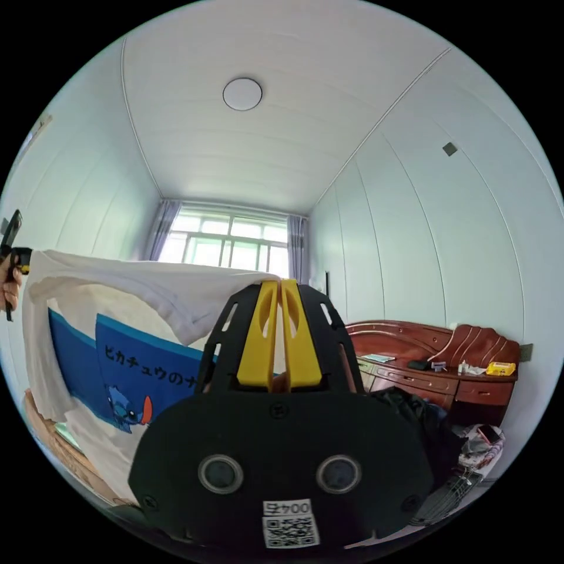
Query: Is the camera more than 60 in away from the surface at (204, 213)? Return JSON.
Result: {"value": true}
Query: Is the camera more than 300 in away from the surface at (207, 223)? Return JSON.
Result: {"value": false}
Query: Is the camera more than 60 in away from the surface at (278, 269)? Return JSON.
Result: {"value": true}
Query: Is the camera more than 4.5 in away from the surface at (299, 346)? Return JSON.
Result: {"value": false}
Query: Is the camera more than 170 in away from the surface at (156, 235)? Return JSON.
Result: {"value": false}
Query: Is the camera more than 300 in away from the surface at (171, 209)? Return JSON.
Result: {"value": false}
